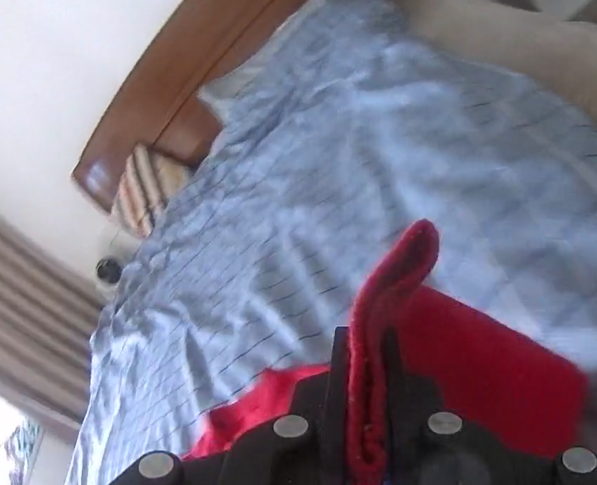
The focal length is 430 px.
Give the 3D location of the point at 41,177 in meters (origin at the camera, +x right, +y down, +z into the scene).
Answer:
(-1.452, -0.343, 2.094)

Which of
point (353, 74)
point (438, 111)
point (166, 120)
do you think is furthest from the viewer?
point (166, 120)

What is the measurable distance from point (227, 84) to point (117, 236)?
3.918 feet

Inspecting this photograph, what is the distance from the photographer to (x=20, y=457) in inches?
69.37

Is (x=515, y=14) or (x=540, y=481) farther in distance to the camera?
(x=515, y=14)

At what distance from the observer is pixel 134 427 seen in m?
0.804

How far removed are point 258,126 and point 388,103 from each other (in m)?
0.746

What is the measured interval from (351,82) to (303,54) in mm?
443

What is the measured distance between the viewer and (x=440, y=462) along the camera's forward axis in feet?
0.218

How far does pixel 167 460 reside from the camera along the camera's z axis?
0.224 feet

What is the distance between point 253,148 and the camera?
129.7 centimetres

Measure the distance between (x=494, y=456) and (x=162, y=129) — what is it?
6.366 feet

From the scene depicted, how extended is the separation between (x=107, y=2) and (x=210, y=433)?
1819 millimetres

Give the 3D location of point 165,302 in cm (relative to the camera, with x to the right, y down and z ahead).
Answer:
(-36.8, 16.4, 114.4)

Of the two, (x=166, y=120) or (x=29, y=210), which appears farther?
(x=29, y=210)

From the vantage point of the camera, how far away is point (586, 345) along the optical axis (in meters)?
0.208

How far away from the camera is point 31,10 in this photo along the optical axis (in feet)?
5.091

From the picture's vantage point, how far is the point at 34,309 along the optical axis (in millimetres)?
2194

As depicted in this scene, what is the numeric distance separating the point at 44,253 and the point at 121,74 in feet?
4.417

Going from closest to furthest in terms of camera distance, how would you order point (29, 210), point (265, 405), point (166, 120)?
1. point (265, 405)
2. point (166, 120)
3. point (29, 210)

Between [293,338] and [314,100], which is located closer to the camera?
[293,338]

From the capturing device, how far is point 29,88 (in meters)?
1.786

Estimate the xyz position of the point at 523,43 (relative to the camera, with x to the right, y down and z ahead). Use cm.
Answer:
(34.0, -31.0, 55.4)
